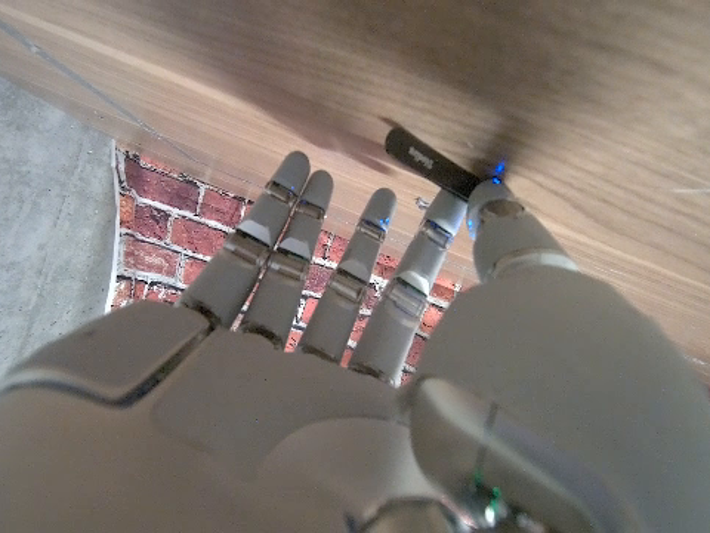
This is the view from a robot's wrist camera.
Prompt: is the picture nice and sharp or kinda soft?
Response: it's kinda soft, with some blur and graininess across the frame.

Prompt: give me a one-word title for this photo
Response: grasp

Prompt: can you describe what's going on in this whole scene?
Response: a pale robotic hand reaches out over a wood-grain surface, with a slim dark object held between its thumb and index finger. under the other fingers there's a red brick pattern, and a plain grey area shows on the left.

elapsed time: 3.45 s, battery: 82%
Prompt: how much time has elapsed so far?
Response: 3.45 s have elapsed.

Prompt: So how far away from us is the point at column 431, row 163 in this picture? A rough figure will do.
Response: 128mm

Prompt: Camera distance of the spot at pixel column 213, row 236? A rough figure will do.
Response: 691mm

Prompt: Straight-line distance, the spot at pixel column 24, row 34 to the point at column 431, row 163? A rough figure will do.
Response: 242mm

